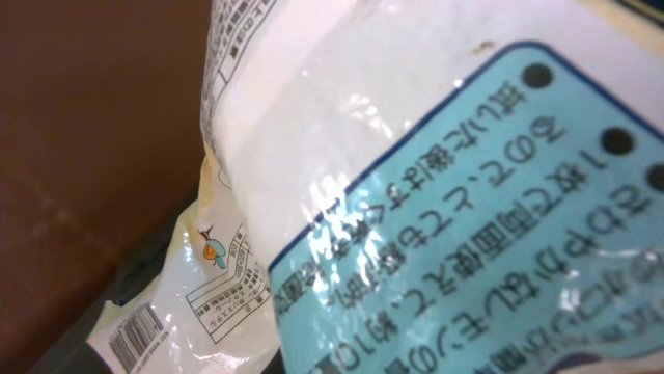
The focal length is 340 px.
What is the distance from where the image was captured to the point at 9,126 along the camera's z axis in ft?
0.641

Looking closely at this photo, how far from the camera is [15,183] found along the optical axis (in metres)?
0.196
